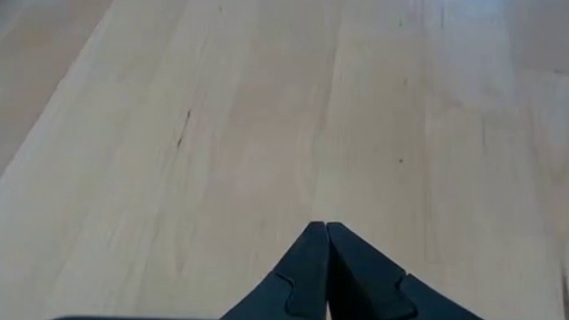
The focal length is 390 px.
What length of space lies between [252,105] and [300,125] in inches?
1.04

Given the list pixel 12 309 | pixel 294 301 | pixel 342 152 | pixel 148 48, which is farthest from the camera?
pixel 148 48

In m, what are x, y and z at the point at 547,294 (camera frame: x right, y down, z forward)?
(0.097, 0.049, 0.141)

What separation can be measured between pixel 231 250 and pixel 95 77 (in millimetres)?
121

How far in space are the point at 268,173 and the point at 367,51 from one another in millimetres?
93

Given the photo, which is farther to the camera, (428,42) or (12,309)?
(428,42)

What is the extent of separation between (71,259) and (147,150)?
55 mm

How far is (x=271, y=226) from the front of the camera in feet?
0.508

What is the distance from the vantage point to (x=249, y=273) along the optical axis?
144 millimetres

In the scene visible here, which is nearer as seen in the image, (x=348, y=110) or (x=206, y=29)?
(x=348, y=110)

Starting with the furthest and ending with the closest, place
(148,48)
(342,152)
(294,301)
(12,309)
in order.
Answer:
1. (148,48)
2. (342,152)
3. (12,309)
4. (294,301)

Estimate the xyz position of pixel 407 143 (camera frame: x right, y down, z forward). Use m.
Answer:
(0.056, -0.007, 0.179)

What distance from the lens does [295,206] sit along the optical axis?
0.526ft

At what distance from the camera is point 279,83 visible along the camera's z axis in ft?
0.653

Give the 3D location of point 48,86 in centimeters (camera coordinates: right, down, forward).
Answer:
(-12.0, -3.8, 19.7)

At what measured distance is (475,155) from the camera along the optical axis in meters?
0.175

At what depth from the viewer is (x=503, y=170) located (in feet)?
0.562

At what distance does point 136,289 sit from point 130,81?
4.27 inches

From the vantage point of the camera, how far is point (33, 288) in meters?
0.140

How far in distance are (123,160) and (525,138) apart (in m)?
0.183

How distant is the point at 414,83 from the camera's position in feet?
0.656

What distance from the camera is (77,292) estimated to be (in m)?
0.139

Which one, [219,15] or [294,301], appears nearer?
[294,301]
